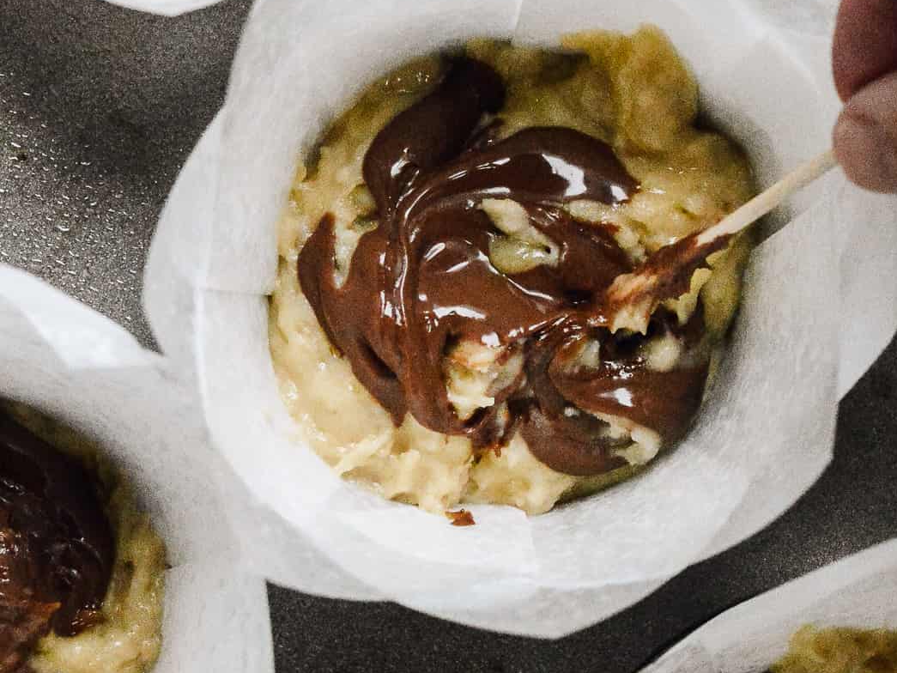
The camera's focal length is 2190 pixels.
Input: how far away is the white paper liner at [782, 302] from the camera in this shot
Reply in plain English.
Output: The white paper liner at [782, 302] has a depth from the camera of 26.2 cm.
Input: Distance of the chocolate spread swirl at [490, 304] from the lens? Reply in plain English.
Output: The camera depth at the chocolate spread swirl at [490, 304] is 26.6 cm.
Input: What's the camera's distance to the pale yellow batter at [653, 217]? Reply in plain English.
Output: From the lens, the pale yellow batter at [653, 217] is about 26.5 cm away.
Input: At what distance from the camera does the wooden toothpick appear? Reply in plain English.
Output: As far as I can tell, the wooden toothpick is 25.7 cm from the camera.
